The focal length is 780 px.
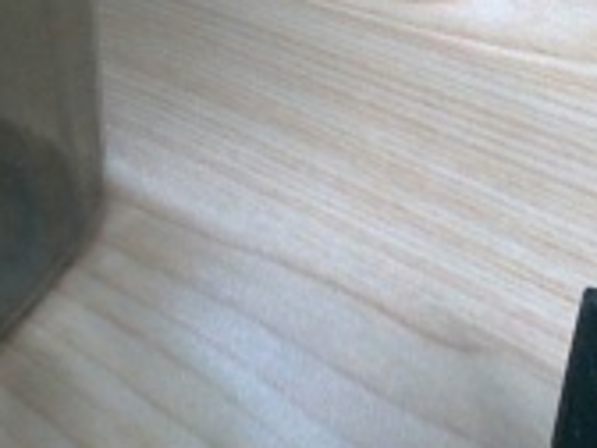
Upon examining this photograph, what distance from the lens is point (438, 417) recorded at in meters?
0.132

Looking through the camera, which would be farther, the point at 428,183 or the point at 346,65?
the point at 346,65

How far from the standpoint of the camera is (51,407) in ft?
0.422

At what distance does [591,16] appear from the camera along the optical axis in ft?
0.673

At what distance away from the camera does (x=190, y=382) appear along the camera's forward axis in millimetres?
134

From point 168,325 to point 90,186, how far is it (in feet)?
0.119

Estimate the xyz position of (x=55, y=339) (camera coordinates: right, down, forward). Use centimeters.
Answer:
(-4.5, 2.1, 13.8)

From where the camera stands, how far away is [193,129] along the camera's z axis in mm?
175

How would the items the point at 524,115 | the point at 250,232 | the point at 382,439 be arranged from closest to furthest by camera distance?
the point at 382,439 < the point at 250,232 < the point at 524,115

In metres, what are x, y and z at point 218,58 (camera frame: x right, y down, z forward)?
(-0.020, -0.040, 0.191)

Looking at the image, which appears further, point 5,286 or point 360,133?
point 360,133

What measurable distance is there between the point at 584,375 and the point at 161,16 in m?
0.144

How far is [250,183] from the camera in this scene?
0.541 ft

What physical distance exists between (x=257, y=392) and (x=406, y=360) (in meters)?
0.027

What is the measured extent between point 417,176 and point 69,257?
2.91 inches

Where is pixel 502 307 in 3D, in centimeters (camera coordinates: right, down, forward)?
(3.6, 1.6, 14.8)

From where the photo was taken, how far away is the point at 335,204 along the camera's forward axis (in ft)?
0.531

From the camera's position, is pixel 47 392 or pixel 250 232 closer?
pixel 47 392

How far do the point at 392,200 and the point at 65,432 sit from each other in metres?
0.080

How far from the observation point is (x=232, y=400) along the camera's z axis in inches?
5.19

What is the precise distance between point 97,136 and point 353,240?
0.056 meters

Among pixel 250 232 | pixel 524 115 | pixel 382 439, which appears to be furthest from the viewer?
pixel 524 115

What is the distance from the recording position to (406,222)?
16.0cm
